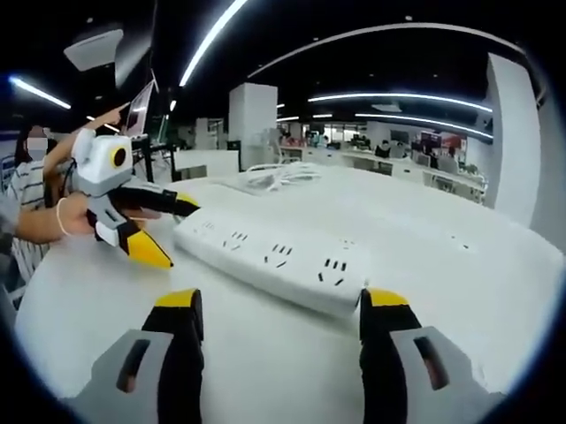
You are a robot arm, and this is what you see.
farther from camera: pixel (361, 93) or pixel (267, 283)?
Answer:
Pixel (361, 93)
What is the distance between the camera and the strip at (274, 261)?
Answer:
~0.14 m
Less than 0.071 m from the camera: is that where pixel (227, 321) is? Return a boolean.
Answer:
False
Need depth of pixel (355, 96) from the camera.
Answer:
~4.00 m
Please estimate how far pixel (267, 283) lies from the strip at (274, 261).
Answer:
~0.02 m
